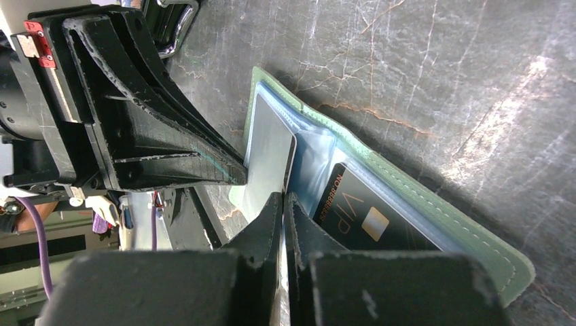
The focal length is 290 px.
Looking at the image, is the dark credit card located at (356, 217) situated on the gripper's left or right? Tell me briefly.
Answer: To center on the dark credit card located at (356, 217), the arm must translate right.
